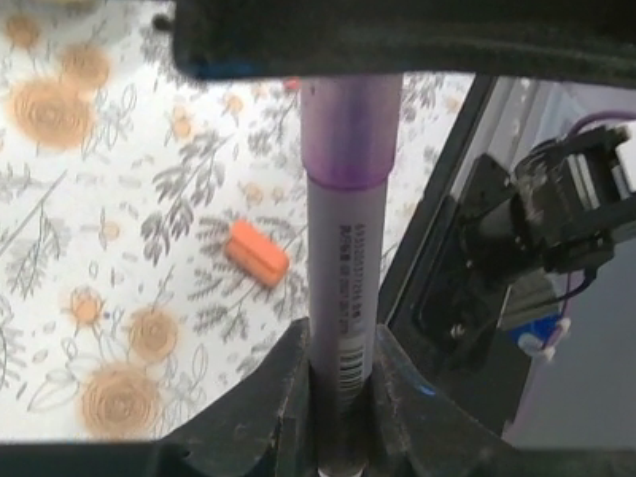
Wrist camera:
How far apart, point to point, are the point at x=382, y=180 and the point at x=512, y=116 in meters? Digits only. 0.574
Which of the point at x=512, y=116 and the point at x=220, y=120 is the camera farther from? point at x=512, y=116
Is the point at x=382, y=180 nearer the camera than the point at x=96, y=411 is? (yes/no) Yes
